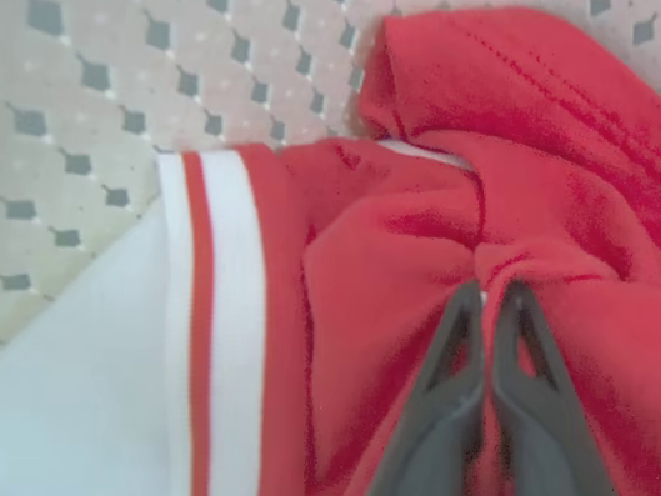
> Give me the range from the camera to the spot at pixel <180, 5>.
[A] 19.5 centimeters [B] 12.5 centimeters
[B]
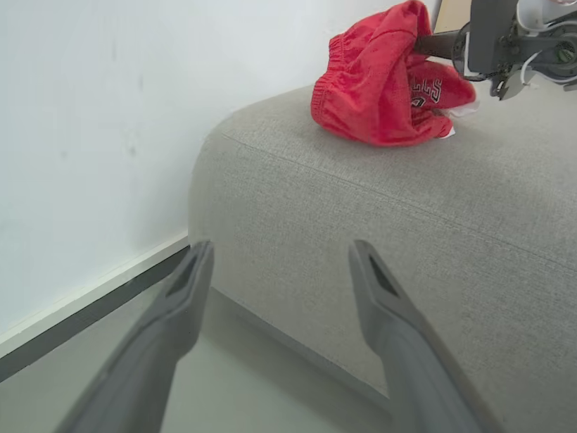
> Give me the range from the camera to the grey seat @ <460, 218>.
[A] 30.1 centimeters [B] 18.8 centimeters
[A]
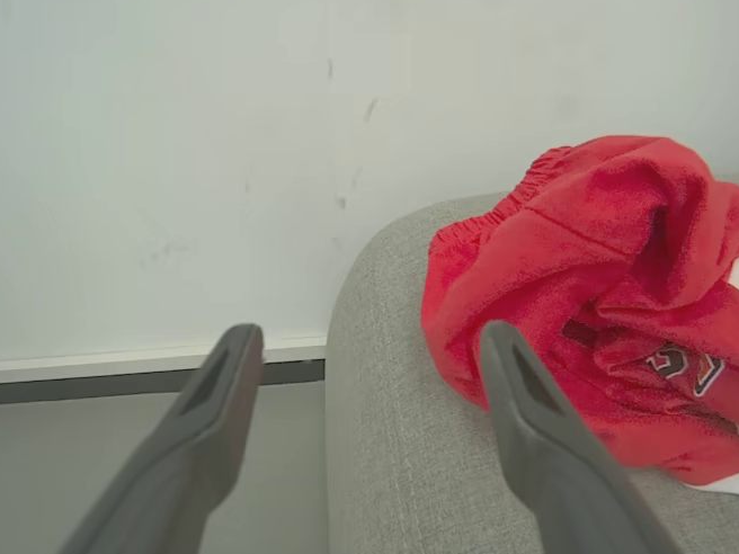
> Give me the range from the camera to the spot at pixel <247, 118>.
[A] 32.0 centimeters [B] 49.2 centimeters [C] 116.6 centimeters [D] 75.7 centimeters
[B]
